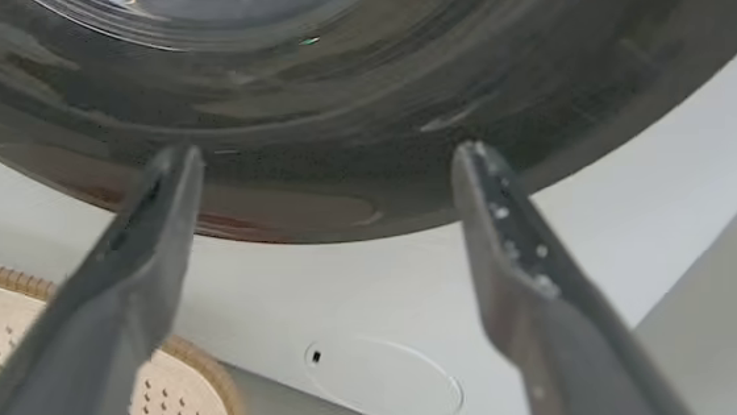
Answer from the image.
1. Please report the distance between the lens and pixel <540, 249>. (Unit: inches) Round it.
About 3 inches
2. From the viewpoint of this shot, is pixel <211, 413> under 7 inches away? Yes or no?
No
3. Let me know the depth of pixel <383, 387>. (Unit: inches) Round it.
About 20 inches
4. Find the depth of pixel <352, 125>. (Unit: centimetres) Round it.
About 28 centimetres
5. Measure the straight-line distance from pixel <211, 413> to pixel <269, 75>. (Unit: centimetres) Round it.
About 23 centimetres
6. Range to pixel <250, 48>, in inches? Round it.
About 11 inches
